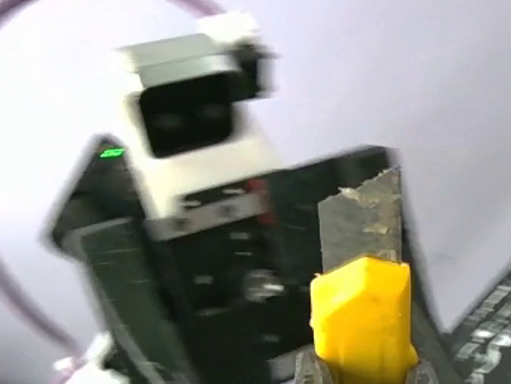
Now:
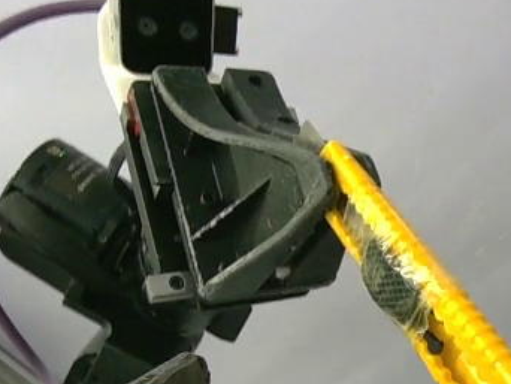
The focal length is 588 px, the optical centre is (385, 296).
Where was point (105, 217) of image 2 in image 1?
moved
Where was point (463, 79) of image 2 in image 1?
[328, 23]
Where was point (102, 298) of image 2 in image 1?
moved
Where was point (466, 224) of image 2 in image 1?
hidden
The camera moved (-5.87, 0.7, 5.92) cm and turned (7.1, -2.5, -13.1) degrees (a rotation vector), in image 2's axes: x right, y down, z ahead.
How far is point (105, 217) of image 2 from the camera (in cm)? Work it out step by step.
Match in image 1: it moved, so can't triangulate
Estimated depth ≈ 28.9 cm
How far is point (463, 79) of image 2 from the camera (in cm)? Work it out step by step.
Match in image 1: (328, 23)
Lens distortion: small
With the camera's turn undone = (328, 23) rotated by (-7.1, 2.5, 13.1) degrees = (408, 104)
Shift in x = 408 - 463 = -55 px
Pixels from centre = 408 - 385 = 23 px
Depth = (focal length × move right - pixels from centre × move ahead) / shift = (588 × (-5.87) - 23 × 5.92) / (-55) = (-3451.56 - 136.16) / (-55) = -3587.72 / (-55) = 65.2 cm
